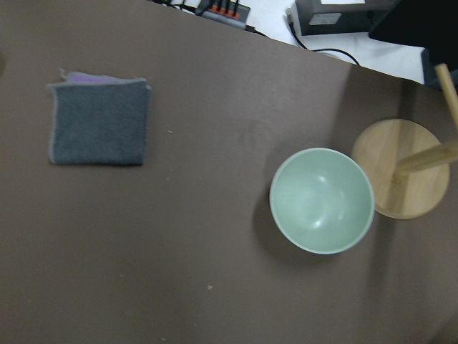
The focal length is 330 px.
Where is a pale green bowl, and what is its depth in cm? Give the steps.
Pixel: (322, 193)
Opposite edges: (322, 148), (322, 253)
Span in pixels = 253 - 148 = 105 px
Actual span ≈ 13.3 cm
Distance = focal length × actual span / span in pixels = 330 × 13.3 / 105 = 41.8 cm
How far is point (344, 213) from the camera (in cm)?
44.7
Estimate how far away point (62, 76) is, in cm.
46.9
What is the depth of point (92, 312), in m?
0.41
